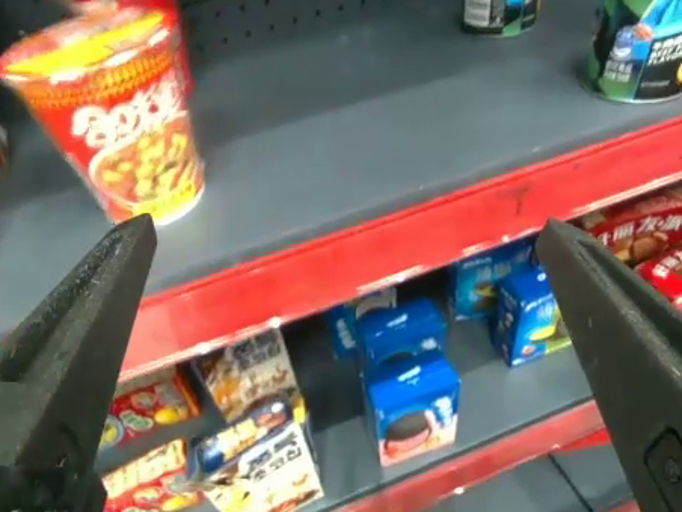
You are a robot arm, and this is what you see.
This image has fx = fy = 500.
Input: Depth of the point at 181,467 from the viewer?
Options: 524mm | 939mm
Output: 524mm
Input: Depth of the point at 661,92 from the viewer?
Options: 210mm | 348mm
Output: 348mm
Input: Depth of the point at 374,150 from the viewer?
Options: 577mm | 338mm
Output: 338mm
